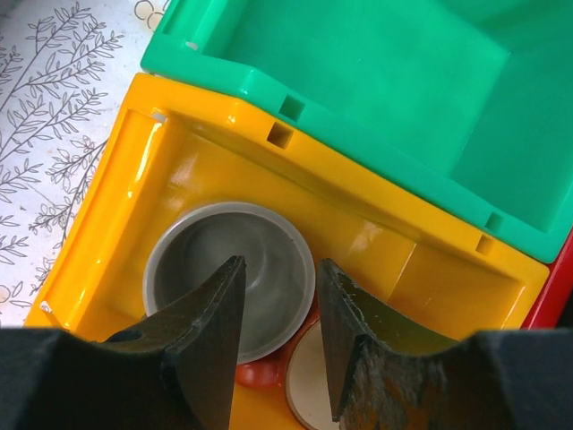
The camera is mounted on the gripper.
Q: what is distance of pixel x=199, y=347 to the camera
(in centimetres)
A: 7.2
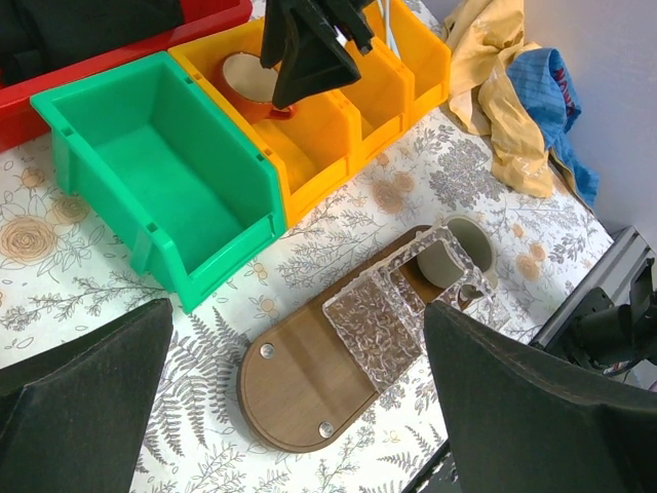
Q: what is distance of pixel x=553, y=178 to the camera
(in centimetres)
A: 72.0
